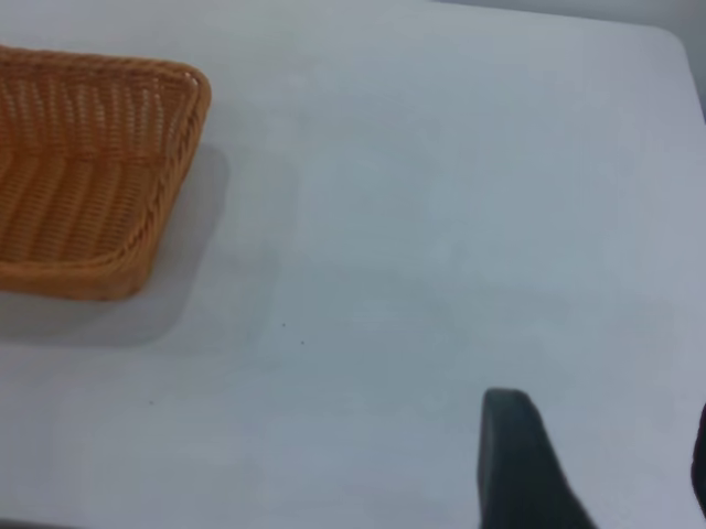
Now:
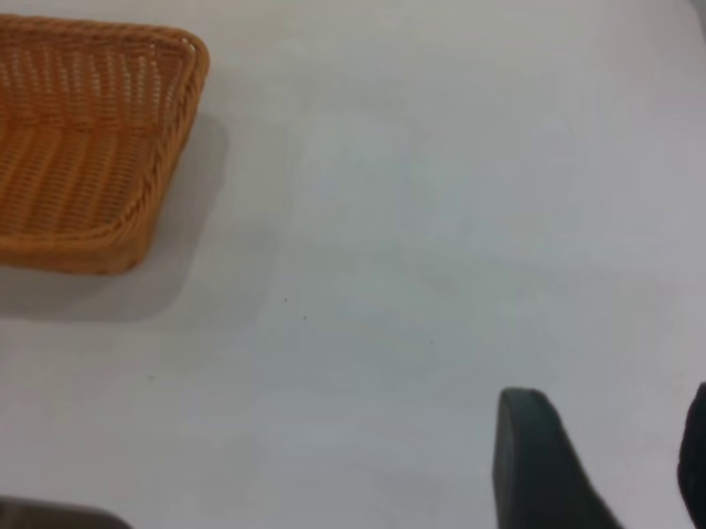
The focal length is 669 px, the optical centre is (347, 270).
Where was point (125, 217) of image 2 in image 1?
[128, 245]
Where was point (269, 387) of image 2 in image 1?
[267, 412]
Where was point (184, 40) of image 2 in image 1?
[187, 74]
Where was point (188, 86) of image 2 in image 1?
[190, 119]
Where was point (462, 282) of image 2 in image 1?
[457, 309]
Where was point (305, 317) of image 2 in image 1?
[302, 343]
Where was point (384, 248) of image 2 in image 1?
[380, 275]
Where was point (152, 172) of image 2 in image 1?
[155, 201]
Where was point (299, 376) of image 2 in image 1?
[297, 401]
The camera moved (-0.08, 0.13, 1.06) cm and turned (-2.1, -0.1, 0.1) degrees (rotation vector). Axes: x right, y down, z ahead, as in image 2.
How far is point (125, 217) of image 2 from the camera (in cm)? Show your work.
Match in image 1: (128, 245)
Lens distortion: small
With the camera's turn undone = (128, 245) rotated by (2.1, 0.1, -0.1) degrees = (129, 221)
Parallax in x = 129 - 125 = 4 px, too small to triangulate
Estimated depth ≈ 40.9 cm
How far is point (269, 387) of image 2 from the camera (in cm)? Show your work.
Match in image 1: (267, 412)
Lens distortion: small
With the camera's turn undone = (267, 412) rotated by (2.1, 0.1, -0.1) degrees = (269, 387)
Parallax in x = 269 - 269 = 0 px, too small to triangulate
Estimated depth ≈ 44.3 cm
